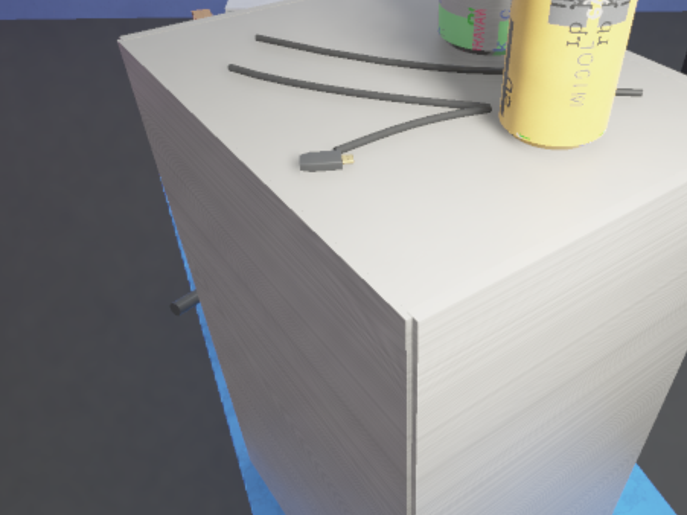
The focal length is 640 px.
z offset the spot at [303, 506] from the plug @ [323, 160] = 0.332 metres
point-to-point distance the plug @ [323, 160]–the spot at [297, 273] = 0.069 metres
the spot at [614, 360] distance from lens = 0.450 metres
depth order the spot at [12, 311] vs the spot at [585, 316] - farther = the spot at [12, 311]
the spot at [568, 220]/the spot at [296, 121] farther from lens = the spot at [296, 121]
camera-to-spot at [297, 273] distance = 0.397 metres
